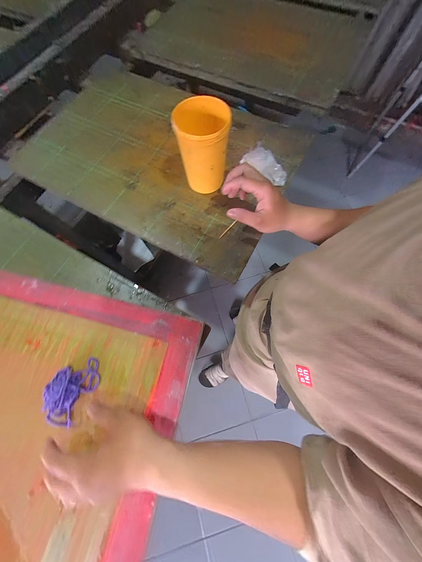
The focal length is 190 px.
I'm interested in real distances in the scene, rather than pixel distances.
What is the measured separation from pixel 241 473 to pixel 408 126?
8.324 feet

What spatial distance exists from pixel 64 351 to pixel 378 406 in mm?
376

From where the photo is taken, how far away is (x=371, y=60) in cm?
143.8

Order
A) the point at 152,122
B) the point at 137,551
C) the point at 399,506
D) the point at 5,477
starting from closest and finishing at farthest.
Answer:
the point at 399,506 → the point at 137,551 → the point at 5,477 → the point at 152,122

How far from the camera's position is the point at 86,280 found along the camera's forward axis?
1.150 ft

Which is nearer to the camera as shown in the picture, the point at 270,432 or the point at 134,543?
the point at 134,543

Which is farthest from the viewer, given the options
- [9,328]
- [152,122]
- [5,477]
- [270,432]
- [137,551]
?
[270,432]

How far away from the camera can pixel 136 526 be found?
226mm

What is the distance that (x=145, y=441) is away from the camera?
197 mm

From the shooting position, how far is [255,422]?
1077mm

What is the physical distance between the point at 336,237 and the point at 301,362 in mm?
165

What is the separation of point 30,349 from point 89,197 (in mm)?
311

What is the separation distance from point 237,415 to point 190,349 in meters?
1.08

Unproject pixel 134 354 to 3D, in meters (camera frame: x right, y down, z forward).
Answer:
(-0.116, 0.112, 0.282)

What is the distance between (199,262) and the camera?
1.147 ft

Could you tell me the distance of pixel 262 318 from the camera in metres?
0.33

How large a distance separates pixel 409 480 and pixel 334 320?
0.347 feet

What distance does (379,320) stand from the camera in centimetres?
14.2

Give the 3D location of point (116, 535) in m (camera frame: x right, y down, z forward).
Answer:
(-0.114, 0.305, 0.224)

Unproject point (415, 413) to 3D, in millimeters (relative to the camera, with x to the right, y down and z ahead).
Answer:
(124, 81, 113)

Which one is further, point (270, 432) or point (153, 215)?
point (270, 432)

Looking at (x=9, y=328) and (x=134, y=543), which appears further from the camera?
(x=9, y=328)

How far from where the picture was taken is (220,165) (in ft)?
1.11
